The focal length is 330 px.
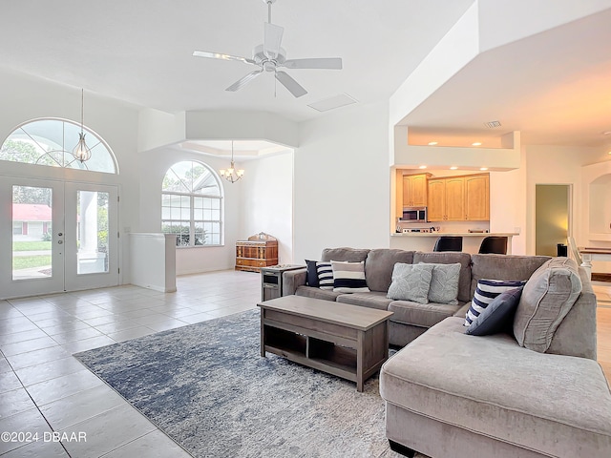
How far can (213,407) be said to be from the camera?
225 cm

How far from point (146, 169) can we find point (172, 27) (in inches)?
187

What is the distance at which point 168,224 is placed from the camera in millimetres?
8242

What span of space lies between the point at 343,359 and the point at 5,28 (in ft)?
15.4

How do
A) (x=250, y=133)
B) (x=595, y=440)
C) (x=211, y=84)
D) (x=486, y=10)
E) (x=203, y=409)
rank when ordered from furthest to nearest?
(x=250, y=133) → (x=211, y=84) → (x=486, y=10) → (x=203, y=409) → (x=595, y=440)

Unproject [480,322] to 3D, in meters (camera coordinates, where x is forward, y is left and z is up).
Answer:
(2.23, -1.20, -0.64)

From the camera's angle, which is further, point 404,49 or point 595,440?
point 404,49

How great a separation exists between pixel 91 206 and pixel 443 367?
701cm

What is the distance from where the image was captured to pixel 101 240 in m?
6.66

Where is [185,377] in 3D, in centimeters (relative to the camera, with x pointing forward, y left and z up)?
(271, 99, -123)

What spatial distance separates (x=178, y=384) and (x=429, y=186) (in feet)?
23.1

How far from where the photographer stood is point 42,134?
596 cm

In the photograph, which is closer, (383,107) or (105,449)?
(105,449)

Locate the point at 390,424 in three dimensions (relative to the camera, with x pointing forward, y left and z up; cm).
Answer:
(182, -48, -109)

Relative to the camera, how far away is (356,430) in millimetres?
1997

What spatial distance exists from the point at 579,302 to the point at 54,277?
7438 millimetres

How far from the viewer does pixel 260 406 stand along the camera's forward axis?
88.8 inches

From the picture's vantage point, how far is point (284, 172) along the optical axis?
908 cm

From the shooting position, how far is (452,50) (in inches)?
132

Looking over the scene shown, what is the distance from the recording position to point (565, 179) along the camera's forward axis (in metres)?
6.92

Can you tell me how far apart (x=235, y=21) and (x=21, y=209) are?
5115 millimetres

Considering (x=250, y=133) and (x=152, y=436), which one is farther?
(x=250, y=133)

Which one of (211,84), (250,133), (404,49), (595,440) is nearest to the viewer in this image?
(595,440)
